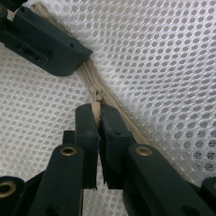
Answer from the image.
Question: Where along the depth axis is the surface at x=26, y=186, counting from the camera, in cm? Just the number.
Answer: 5.6

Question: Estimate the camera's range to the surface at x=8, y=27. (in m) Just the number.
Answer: 0.085

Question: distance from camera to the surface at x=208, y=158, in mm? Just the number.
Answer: 99

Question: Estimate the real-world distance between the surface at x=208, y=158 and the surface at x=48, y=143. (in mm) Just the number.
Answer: 88

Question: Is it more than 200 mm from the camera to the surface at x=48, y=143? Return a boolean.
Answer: false

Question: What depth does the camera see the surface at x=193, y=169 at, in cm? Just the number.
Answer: 10.0

